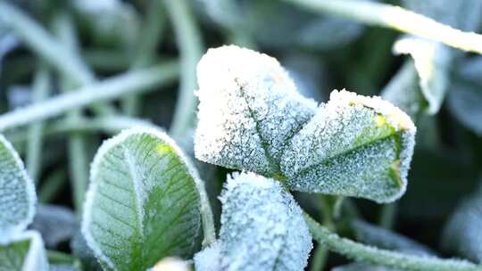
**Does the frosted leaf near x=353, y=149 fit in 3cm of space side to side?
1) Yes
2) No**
1

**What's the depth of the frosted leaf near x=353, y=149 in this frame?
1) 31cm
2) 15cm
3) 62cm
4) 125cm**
2

